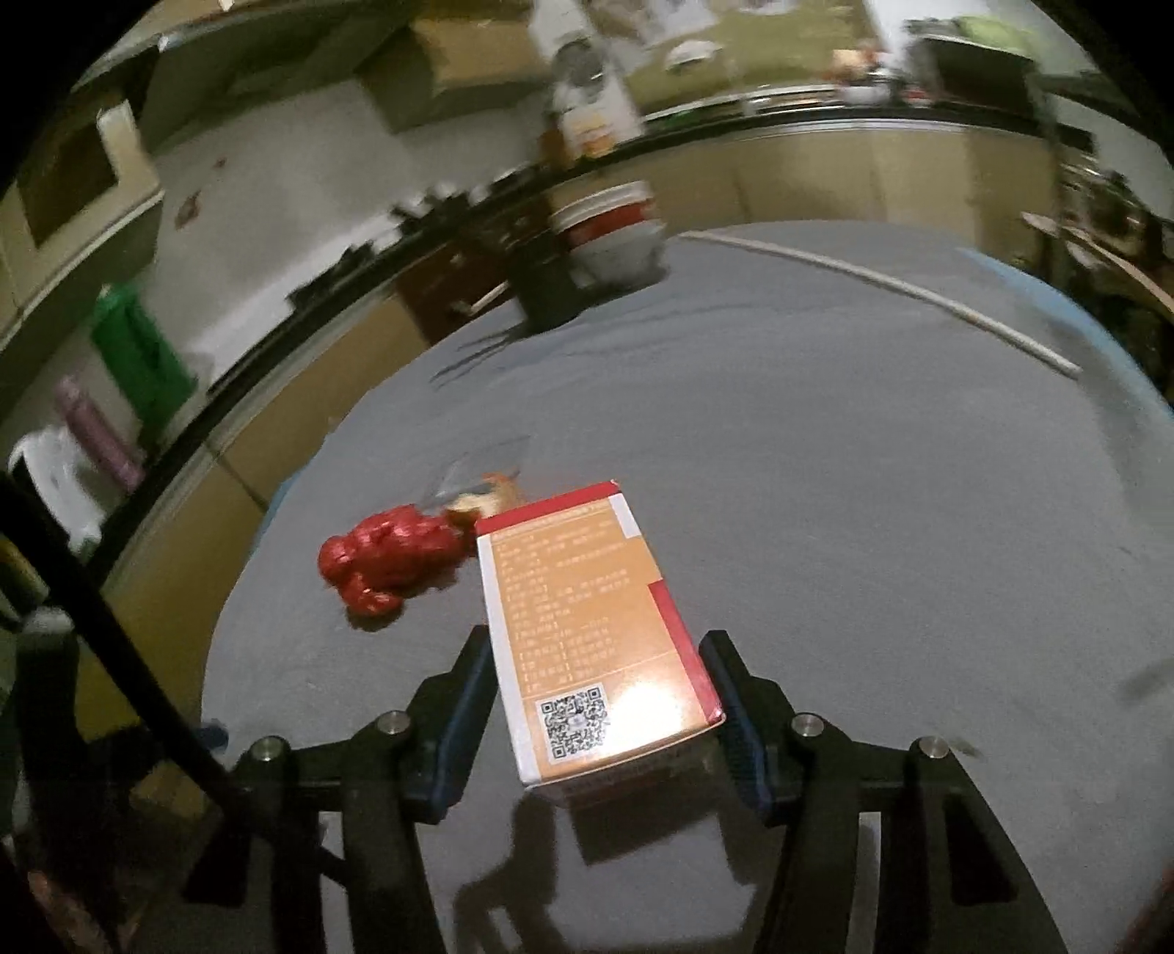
Would you mind estimating how wide the orange carton at [593, 630] is?
1: 2.5 cm
2: 4.5 cm
Answer: 2
